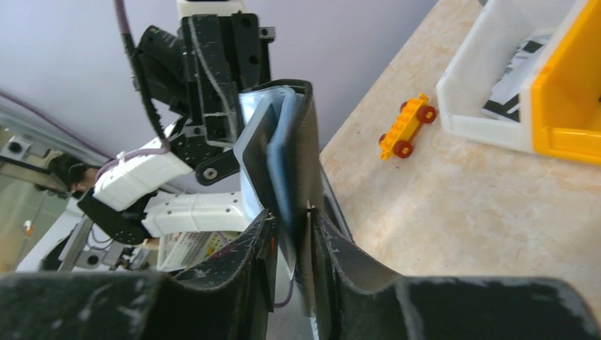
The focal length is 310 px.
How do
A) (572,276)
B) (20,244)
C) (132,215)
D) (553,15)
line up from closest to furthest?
(572,276) < (553,15) < (132,215) < (20,244)

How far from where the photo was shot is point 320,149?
78.9 cm

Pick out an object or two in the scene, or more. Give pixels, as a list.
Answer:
- cards (264, 149)

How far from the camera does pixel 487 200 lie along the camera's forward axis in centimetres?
34.2

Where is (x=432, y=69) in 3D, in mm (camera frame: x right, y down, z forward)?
(229, -178, 529)

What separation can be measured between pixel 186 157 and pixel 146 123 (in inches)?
15.99

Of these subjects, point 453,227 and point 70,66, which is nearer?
point 453,227

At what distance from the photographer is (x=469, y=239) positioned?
13.35 inches

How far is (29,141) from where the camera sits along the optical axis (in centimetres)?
67.9

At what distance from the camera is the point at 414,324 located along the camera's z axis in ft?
0.10

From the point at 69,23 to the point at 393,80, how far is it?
0.65 metres

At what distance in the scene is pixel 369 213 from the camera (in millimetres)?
500

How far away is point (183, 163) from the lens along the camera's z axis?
0.40 metres

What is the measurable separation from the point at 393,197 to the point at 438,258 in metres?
0.13

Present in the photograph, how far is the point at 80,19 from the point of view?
0.59 meters

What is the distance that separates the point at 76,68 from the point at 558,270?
84.2 centimetres

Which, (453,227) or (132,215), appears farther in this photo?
(132,215)

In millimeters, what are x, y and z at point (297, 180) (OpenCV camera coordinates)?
(-1, 4, 133)
